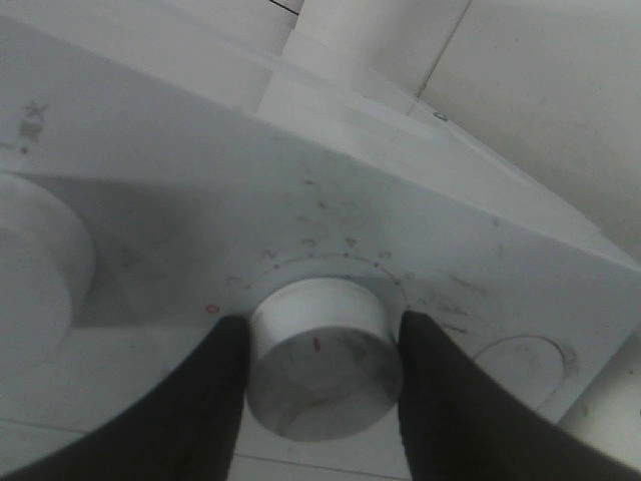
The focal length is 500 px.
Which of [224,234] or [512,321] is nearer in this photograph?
[224,234]

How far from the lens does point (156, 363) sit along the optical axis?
123 millimetres

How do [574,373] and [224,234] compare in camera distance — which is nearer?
[224,234]

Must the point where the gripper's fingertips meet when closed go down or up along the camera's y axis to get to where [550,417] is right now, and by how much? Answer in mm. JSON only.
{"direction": "down", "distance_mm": 31}

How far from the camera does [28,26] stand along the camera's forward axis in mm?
87

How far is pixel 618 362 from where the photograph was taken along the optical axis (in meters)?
0.171

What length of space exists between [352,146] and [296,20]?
827mm

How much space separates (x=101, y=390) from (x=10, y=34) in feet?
0.270

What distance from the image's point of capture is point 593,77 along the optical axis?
224 mm

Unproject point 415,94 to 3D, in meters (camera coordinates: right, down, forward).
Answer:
(0.071, -0.095, 0.376)

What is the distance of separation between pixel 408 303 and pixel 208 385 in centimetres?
6.1

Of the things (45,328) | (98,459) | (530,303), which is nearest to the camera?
(98,459)

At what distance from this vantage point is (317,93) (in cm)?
16.5

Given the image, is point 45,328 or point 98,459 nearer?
point 98,459

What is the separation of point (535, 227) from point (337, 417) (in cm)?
6.9

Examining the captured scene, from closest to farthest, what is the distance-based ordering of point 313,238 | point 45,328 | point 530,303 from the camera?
point 45,328, point 313,238, point 530,303

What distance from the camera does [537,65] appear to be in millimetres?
262

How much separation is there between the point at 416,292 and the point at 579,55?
175 millimetres

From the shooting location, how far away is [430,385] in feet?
0.303

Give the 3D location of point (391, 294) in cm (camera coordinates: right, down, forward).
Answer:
(1.8, 1.8, 12.6)

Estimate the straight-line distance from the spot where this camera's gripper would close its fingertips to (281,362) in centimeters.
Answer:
1.5

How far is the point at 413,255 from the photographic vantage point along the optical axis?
0.401ft

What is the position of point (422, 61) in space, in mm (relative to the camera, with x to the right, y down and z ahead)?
(78, -123, 386)

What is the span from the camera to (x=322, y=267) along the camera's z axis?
0.390 feet

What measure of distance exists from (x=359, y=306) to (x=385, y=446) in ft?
0.208

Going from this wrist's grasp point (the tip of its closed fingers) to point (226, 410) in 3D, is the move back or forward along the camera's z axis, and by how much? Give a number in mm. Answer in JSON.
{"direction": "back", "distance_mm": 24}

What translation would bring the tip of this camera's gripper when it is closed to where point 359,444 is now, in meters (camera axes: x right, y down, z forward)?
(0.011, 0.035, 0.030)
